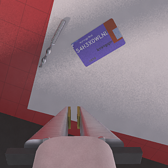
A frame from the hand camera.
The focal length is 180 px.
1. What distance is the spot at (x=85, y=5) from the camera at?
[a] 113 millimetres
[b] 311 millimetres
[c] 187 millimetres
[b] 311 millimetres
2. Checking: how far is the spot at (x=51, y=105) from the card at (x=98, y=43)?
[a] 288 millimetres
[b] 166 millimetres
[b] 166 millimetres
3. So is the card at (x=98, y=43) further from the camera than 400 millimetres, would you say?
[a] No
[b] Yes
[a] No
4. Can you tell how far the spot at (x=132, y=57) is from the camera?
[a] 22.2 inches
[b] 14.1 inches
[b] 14.1 inches
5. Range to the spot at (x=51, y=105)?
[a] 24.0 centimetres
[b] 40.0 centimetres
[b] 40.0 centimetres
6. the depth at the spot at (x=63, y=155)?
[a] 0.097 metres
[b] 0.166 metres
[a] 0.097 metres
